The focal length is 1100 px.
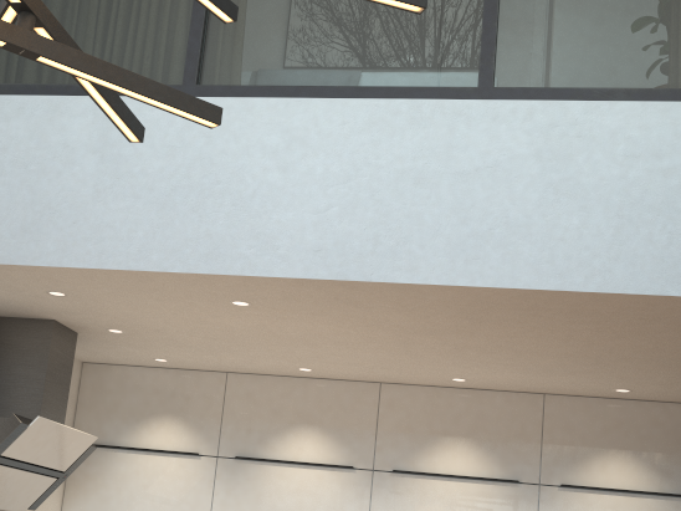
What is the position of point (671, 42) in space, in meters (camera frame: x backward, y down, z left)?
(-4.06, -0.76, -1.18)

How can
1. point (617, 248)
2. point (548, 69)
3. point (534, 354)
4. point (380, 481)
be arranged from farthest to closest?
1. point (380, 481)
2. point (534, 354)
3. point (548, 69)
4. point (617, 248)

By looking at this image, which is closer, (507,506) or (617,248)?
(617,248)

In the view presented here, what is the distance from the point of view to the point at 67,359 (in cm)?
528

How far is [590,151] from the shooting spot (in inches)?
155

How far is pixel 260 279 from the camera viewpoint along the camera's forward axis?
404 cm

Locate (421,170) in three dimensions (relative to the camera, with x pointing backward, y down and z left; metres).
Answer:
(-4.02, -0.30, -0.29)

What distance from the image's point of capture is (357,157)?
407 cm

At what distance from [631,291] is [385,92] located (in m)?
1.15

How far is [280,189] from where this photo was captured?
13.4ft

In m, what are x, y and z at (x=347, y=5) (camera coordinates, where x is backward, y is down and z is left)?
(-4.31, -0.96, -0.02)

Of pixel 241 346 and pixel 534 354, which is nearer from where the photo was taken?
pixel 534 354

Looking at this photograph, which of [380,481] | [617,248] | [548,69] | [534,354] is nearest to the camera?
[617,248]

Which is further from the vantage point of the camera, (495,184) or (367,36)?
(367,36)

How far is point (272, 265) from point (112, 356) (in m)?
2.25

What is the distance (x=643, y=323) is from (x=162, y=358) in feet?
8.91

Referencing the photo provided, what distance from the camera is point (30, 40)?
4.55 ft

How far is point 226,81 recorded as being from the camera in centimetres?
430

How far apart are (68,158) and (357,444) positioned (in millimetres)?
2402

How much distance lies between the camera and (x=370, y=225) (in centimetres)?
399

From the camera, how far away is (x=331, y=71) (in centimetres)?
424

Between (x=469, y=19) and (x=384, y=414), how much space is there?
2.41 m

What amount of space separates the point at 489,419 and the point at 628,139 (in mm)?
2253
